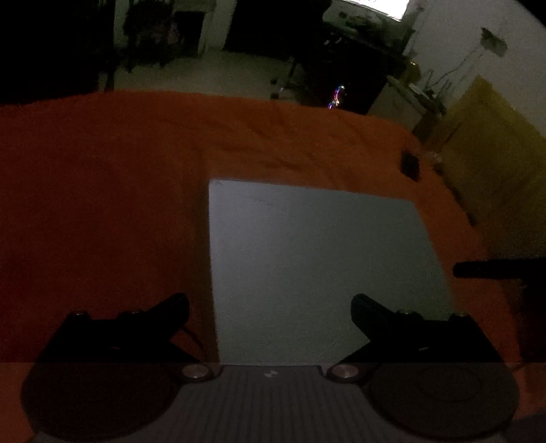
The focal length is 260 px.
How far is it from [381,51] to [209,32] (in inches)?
81.40

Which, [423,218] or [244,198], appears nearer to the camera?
[244,198]

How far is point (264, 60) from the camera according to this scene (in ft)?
7.693

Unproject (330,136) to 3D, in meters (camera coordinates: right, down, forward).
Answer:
(0.176, -0.303, 0.714)

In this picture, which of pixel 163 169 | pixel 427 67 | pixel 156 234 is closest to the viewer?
pixel 156 234

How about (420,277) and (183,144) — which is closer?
(420,277)

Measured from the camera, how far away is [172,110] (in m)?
0.592

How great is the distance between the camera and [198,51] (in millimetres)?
2054

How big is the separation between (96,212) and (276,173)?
1.227ft

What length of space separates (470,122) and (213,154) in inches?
39.50

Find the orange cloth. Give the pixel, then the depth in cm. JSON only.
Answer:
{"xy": [102, 204], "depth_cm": 37.5}

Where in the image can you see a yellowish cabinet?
(491,153)

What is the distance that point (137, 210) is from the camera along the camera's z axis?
1.284ft

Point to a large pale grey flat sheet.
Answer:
(317,262)

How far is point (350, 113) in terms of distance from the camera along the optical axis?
85.7 cm

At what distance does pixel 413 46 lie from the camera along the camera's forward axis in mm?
1152

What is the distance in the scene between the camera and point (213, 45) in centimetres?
226.6

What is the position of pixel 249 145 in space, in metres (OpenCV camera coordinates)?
(-0.052, -0.219, 0.582)

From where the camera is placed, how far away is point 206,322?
323mm

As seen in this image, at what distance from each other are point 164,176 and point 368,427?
19.41 inches
